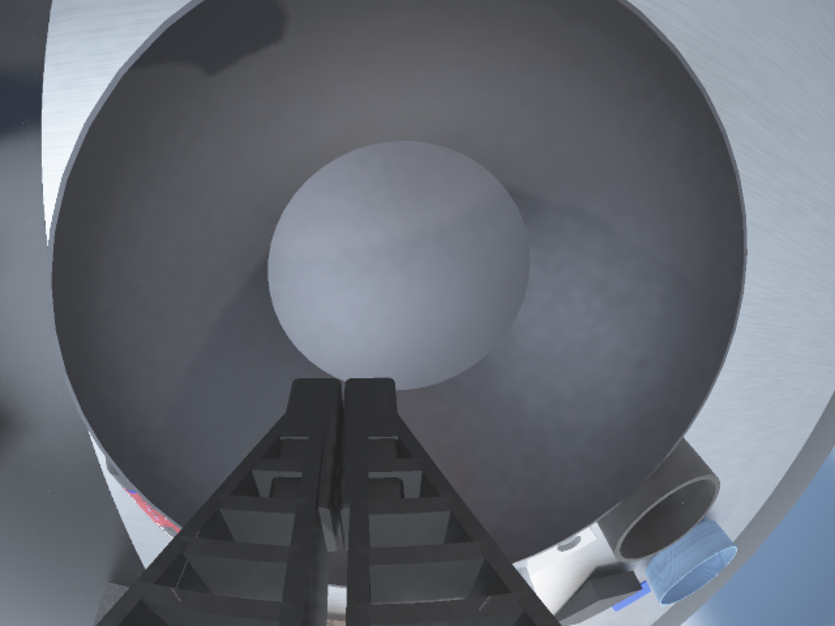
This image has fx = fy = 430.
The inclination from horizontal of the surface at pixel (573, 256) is 47 degrees.
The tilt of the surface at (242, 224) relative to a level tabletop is 46 degrees.
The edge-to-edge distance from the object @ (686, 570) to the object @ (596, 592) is 22 millimetres.
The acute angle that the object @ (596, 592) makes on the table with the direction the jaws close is 78 degrees.
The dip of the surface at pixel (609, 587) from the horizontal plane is 90 degrees.
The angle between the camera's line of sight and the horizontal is 63 degrees.
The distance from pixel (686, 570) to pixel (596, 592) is 108 millimetres.
